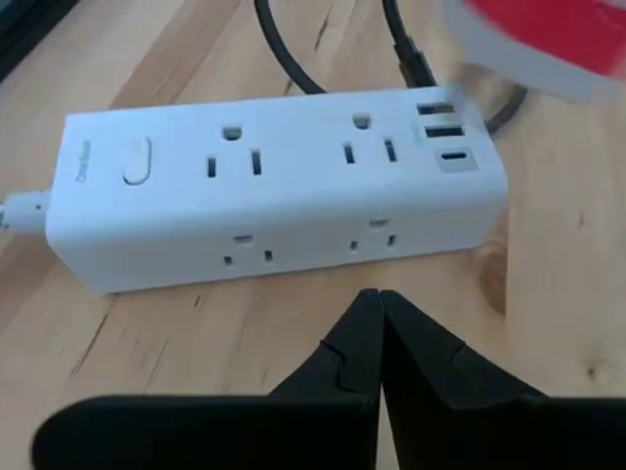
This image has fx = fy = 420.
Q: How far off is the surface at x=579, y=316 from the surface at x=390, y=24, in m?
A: 0.13 m.
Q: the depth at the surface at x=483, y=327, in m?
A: 0.14 m.
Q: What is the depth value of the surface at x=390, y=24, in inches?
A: 7 in.
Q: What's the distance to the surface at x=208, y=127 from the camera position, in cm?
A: 13 cm.
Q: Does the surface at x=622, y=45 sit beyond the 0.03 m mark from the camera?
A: Yes.
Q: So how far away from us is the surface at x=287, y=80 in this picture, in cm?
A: 20 cm.
